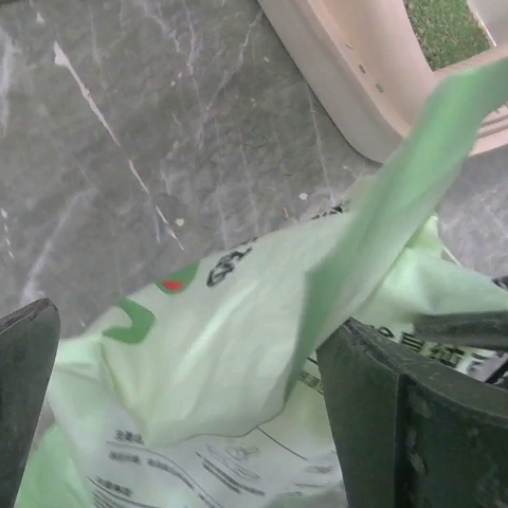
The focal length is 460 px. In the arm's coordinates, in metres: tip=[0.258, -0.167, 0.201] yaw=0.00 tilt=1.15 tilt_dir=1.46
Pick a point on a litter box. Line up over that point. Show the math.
Litter box: pixel (349, 37)
Going straight down, the gripper lands at: (128, 344)
Offset right in the picture ≈ 0.138 m
Offset up in the picture ≈ 0.218 m
Picture right, in the arm's axes = (cos(yaw), sin(yaw)) = (cos(0.00), sin(0.00)) = (1.000, 0.000)
Picture up, in the arm's axes = (-sin(yaw), cos(yaw)) = (0.000, 1.000)
Move = offset right × picture right + offset up × picture up = 0.138 × (1.000, 0.000) + 0.218 × (0.000, 1.000) = (0.138, 0.218) m
Goal = tip + move = (0.258, -0.167) + (0.138, 0.218) = (0.396, 0.051) m
Length of the move = √(0.138² + 0.218²) = 0.258 m
Already lined up (within 0.02 m)? 0.258 ≥ 0.02, so no
